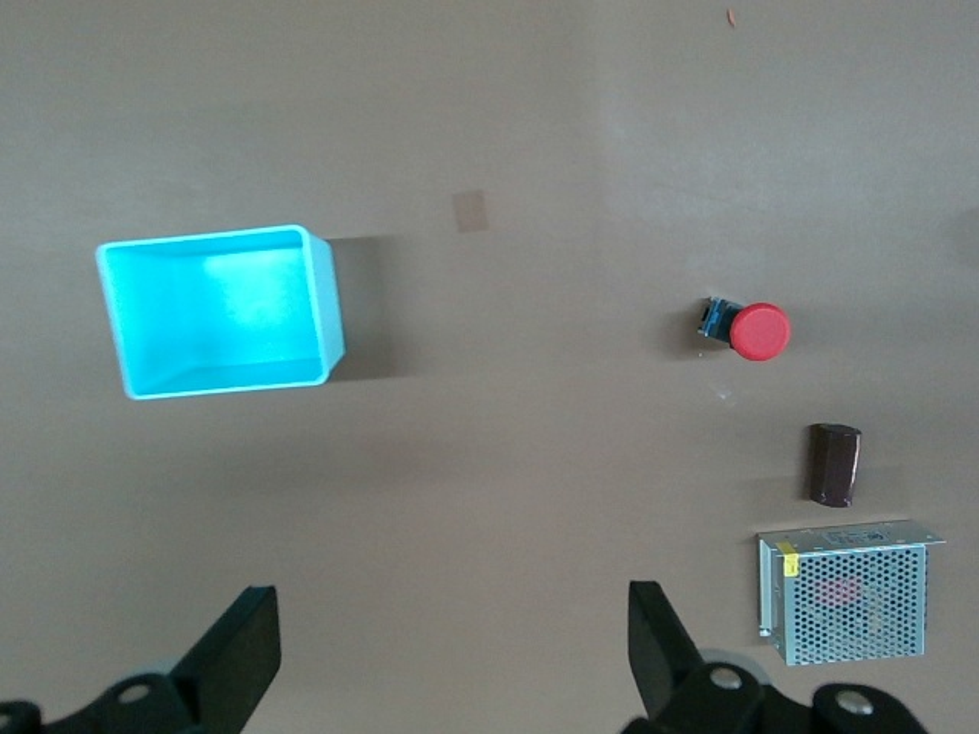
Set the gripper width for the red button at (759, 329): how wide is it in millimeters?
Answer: 38
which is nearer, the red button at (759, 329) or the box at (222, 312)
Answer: red button
